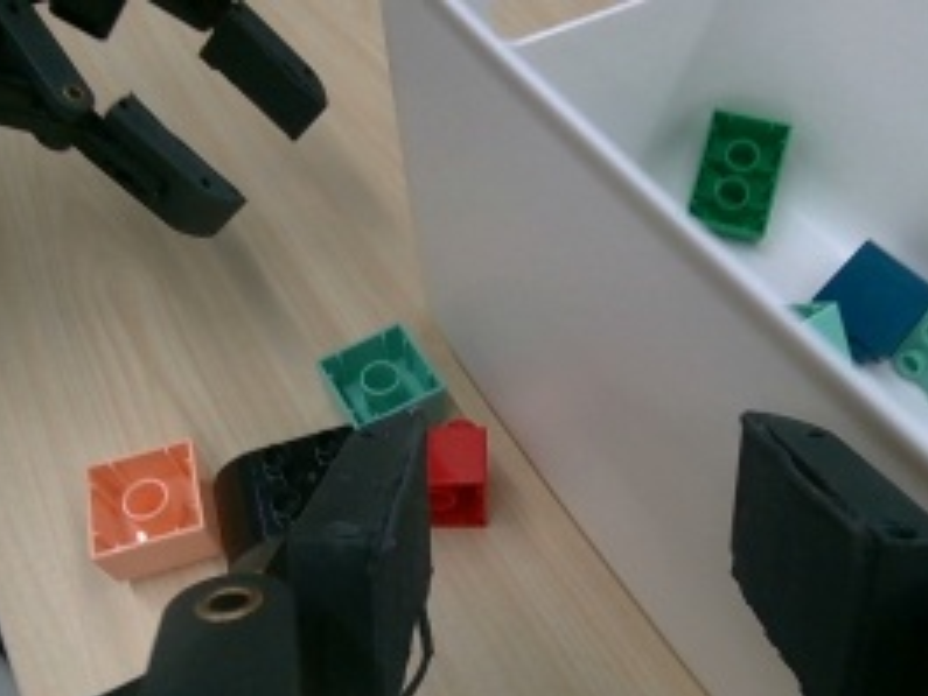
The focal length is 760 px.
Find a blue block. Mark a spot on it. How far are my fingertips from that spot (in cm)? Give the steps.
Where the fingertips would meet: at (577, 463), depth ~ 11.2 cm
Blue block: at (880, 295), depth ~ 26.4 cm
Forward = object depth - fingertip depth = 26.4 - 11.2 = 15.2 cm
Right of the fingertips ~ 11.8 cm
Down from the fingertips ~ -5.0 cm
Distance = sqrt(forward**2 + right**2 + down**2) = sqrt(15.2**2 + 11.8**2 + (-5.0)**2) = 19.9 cm
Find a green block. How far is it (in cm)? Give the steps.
Position in the image: (733, 183)
Opposite edges: (702, 168), (777, 186)
Apparent span = sqrt((777 - 702)**2 + (186 - 168)**2) = 77 px
True span ~ 3.0 cm
Depth = focal length * true span / apparent span = 760 * 3.0 / 77 = 29.6 cm
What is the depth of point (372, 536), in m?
0.07
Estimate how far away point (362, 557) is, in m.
0.07
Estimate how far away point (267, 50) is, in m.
0.24
